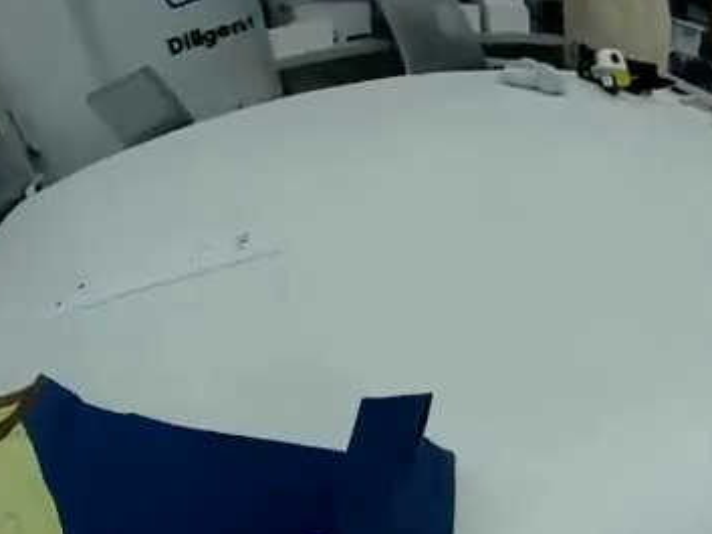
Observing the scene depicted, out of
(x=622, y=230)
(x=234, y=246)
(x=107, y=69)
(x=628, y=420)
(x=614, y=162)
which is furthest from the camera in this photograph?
(x=107, y=69)

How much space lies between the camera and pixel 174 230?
0.459 m

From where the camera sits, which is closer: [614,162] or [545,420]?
[545,420]

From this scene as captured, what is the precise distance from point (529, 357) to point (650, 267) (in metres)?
0.160

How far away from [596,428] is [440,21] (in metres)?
1.721

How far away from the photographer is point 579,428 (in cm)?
19.8

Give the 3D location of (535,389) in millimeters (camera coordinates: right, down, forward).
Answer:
(106, 67, 224)

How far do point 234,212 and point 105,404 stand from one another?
0.847ft

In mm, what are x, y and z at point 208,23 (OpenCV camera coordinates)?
(-790, -1459, 2061)

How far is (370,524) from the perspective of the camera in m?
0.104

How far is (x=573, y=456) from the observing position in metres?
0.186

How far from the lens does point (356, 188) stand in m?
0.453

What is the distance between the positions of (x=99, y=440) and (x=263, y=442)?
0.124 meters

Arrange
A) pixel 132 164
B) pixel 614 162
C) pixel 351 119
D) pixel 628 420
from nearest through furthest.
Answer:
pixel 628 420 → pixel 614 162 → pixel 351 119 → pixel 132 164

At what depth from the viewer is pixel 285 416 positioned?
0.236 metres

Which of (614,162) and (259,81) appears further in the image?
(259,81)

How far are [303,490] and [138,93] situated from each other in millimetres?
2017

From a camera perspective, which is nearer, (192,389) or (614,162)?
(192,389)

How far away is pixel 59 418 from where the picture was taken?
0.253 m

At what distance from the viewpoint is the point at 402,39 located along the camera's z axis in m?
1.400

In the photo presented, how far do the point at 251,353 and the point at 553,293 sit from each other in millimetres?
220

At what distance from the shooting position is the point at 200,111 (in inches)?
91.11

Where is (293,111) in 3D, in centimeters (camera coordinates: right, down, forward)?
(-11.1, -29.9, 76.3)
